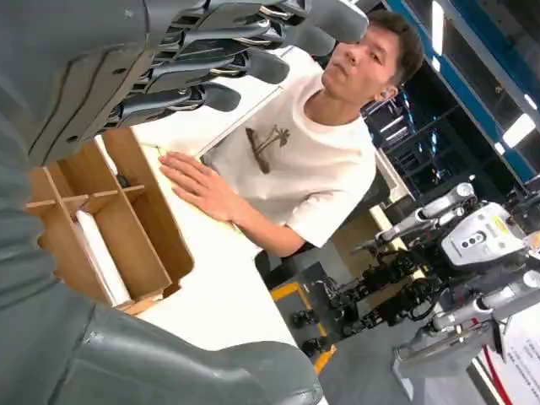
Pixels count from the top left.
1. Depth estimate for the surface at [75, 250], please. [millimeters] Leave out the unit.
326
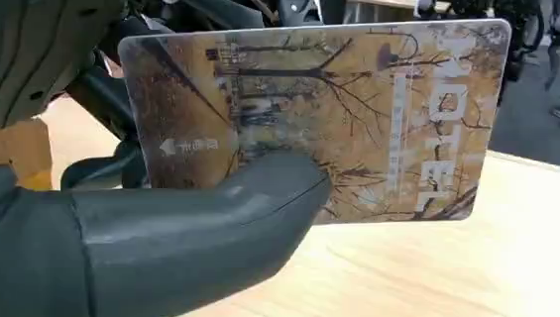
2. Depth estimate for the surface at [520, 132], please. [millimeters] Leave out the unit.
2742
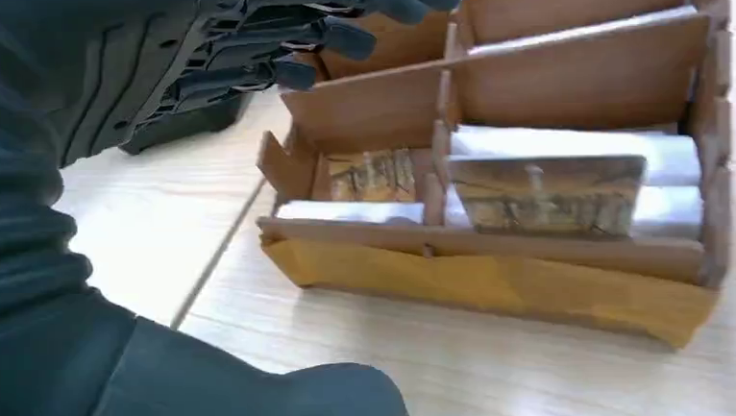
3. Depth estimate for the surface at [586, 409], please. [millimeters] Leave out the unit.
170
